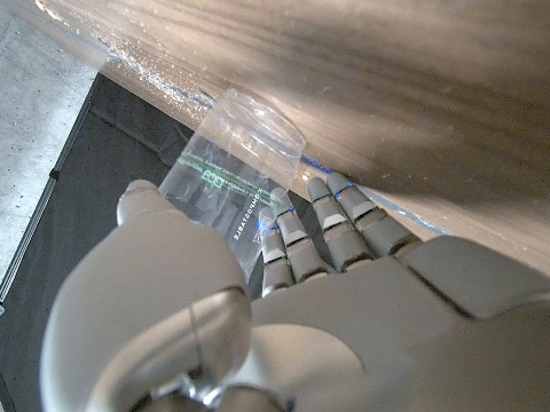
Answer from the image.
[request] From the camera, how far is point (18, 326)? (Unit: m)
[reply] 0.746
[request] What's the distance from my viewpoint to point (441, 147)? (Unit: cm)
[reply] 8.3
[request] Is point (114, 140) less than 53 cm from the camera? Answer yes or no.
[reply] no
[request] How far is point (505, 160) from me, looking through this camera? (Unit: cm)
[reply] 7.2
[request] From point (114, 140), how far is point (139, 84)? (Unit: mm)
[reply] 394
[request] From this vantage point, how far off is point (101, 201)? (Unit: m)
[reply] 0.701
